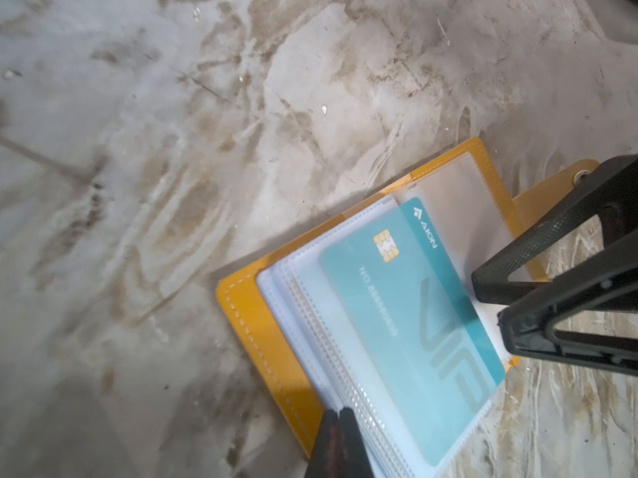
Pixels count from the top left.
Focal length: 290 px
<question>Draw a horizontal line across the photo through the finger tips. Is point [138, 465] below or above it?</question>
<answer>below</answer>
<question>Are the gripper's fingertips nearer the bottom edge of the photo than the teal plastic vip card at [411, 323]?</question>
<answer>yes</answer>
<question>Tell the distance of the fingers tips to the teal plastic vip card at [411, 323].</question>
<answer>4.6cm</answer>
